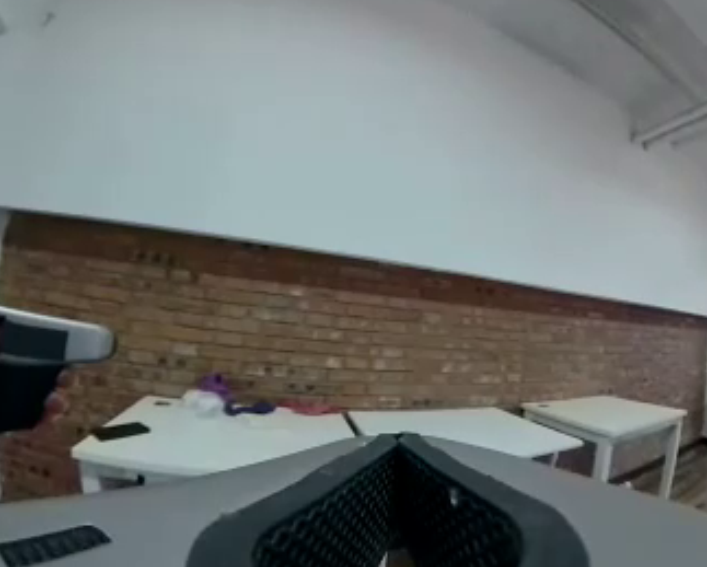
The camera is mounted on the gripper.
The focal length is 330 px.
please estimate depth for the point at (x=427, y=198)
approx. 4.7 ft

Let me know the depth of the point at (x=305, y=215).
approx. 4.3 ft

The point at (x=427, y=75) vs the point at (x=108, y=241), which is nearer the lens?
the point at (x=108, y=241)

